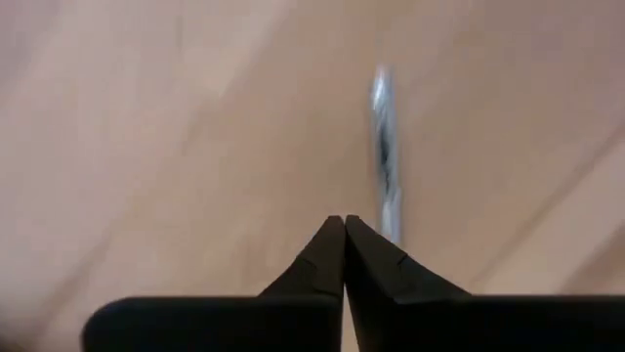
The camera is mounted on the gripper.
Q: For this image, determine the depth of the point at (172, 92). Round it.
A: Along the camera's viewing axis, the point at (172, 92) is 0.18 metres out.
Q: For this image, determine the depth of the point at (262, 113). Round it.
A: Along the camera's viewing axis, the point at (262, 113) is 0.18 metres out.
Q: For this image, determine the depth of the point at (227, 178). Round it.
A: Along the camera's viewing axis, the point at (227, 178) is 0.18 metres out.
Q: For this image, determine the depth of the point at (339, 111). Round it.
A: Along the camera's viewing axis, the point at (339, 111) is 0.18 metres out.
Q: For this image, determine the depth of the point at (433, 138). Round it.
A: Along the camera's viewing axis, the point at (433, 138) is 0.18 metres out.
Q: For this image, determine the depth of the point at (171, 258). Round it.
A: Along the camera's viewing axis, the point at (171, 258) is 0.19 metres out.
